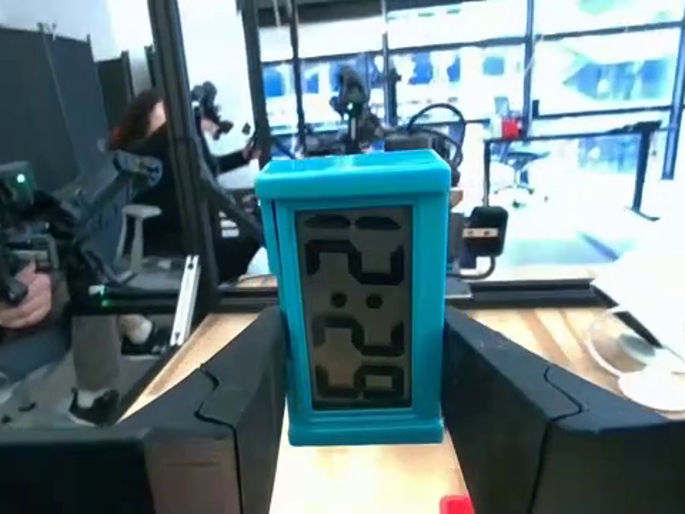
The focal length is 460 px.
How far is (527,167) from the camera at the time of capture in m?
4.089

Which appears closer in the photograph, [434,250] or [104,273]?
[434,250]

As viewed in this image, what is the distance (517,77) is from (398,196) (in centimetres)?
437.1

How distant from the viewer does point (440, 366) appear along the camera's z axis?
9.5 centimetres

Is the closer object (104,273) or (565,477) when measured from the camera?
(565,477)

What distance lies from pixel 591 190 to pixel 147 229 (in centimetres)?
366.9

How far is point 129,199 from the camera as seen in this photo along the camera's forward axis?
3.034 ft

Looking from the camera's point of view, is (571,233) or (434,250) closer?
(434,250)

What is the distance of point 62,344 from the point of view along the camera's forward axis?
1465mm

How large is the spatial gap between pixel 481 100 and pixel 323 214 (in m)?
4.296

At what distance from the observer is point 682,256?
531 mm

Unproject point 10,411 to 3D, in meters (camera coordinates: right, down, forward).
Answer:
(-1.019, 0.476, 1.380)

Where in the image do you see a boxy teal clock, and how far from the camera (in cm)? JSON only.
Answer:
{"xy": [356, 303], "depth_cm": 9.2}

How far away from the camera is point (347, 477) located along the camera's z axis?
434mm

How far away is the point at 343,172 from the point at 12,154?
332.9 cm

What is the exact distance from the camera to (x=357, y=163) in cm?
8.5

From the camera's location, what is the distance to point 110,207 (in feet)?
2.837

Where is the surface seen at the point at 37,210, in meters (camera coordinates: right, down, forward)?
(-0.490, -0.075, 0.723)
